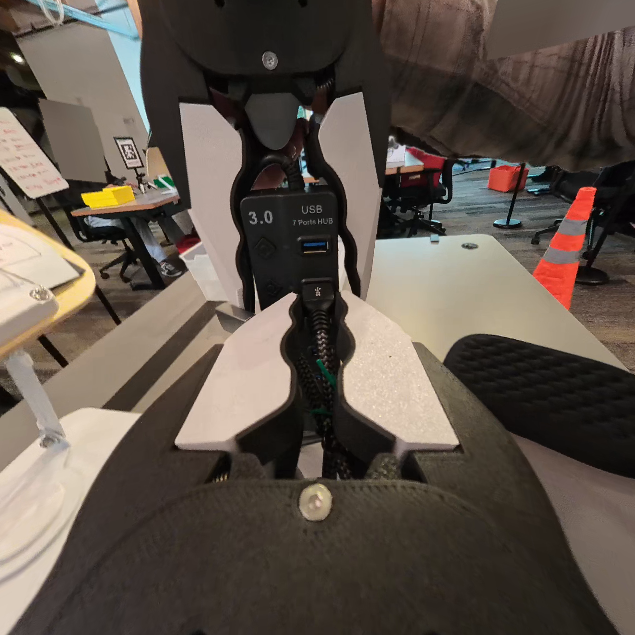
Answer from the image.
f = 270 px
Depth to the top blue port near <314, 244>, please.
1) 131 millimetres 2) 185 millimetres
1)

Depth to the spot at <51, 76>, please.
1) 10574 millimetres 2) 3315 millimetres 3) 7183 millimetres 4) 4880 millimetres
4)

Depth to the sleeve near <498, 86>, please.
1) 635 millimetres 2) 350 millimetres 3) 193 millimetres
3)

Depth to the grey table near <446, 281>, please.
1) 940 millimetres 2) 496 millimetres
2)

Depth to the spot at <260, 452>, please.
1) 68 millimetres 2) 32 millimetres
1)

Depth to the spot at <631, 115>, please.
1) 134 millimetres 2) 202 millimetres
2)

